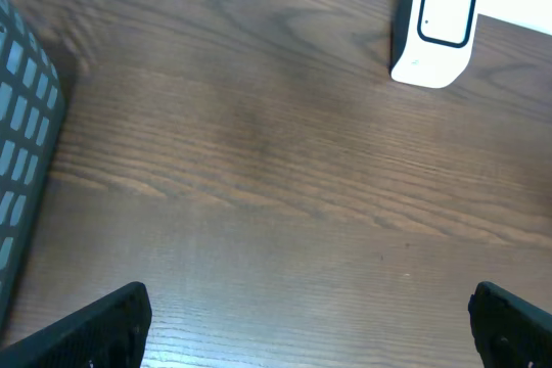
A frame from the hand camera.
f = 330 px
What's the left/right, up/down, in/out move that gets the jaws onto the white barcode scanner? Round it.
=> To touch the white barcode scanner, the robot must shift its gripper 15 cm to the right, 7 cm up and 38 cm forward.
